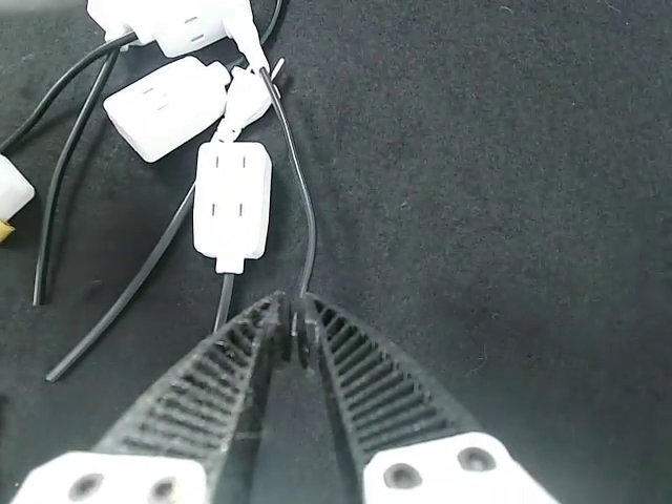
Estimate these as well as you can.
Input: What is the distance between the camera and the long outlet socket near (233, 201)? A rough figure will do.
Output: Around 20 centimetres
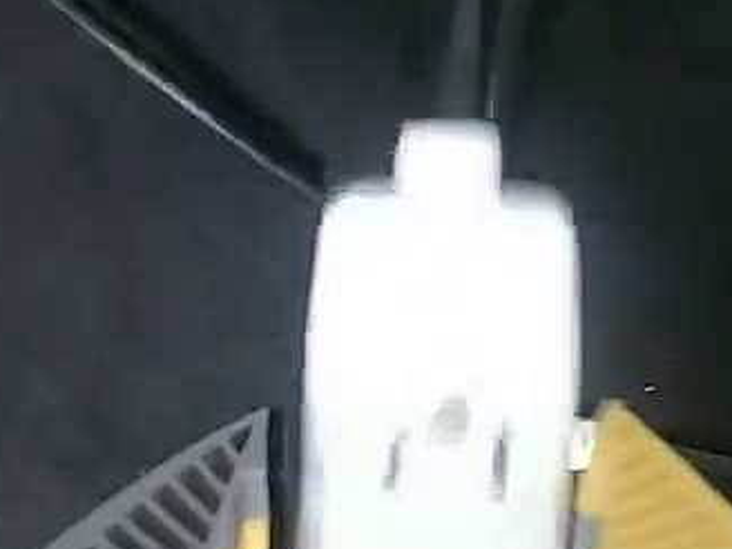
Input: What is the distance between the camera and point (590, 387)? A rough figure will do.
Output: Around 20 centimetres
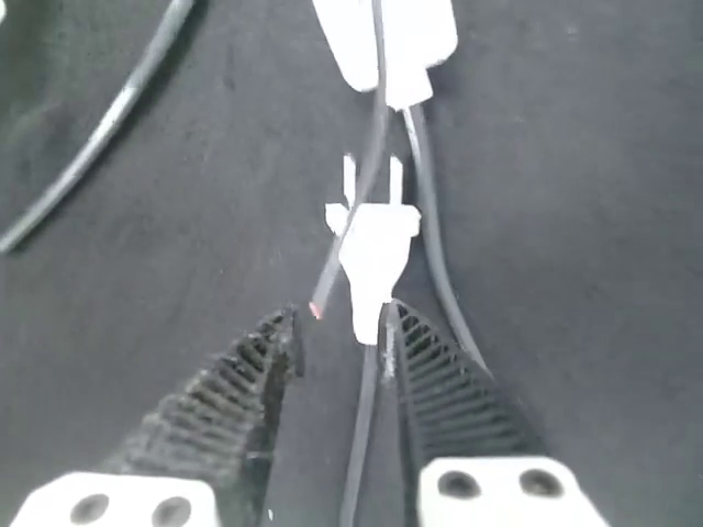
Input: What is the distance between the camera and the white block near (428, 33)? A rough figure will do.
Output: Around 13 centimetres
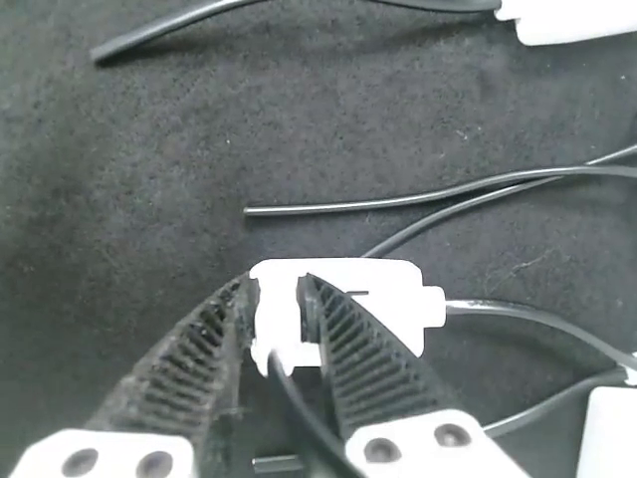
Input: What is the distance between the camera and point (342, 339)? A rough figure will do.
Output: Around 10 centimetres
